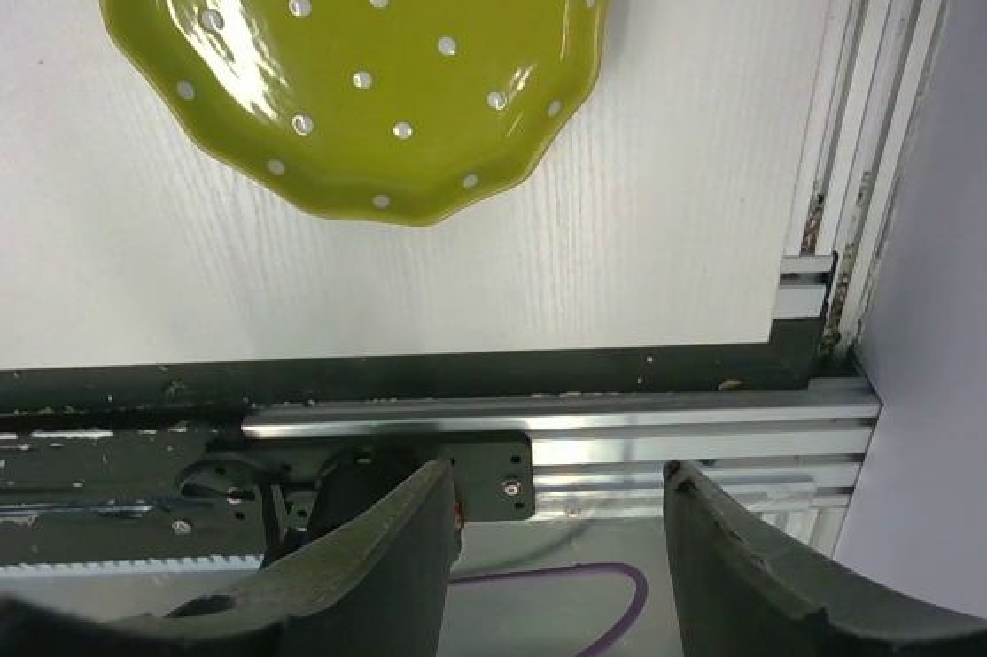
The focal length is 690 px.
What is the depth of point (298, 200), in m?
0.307
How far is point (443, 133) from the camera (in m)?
0.307
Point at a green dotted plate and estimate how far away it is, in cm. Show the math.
Position in the image: (383, 92)
Edge pixels: (162, 94), (587, 94)
Apparent size = 587 - 162 = 425 px
Actual size: about 17.4 cm
Distance = focal length * actual size / apparent size = 690 * 17.4 / 425 = 28.2 cm
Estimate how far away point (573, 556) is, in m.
0.489
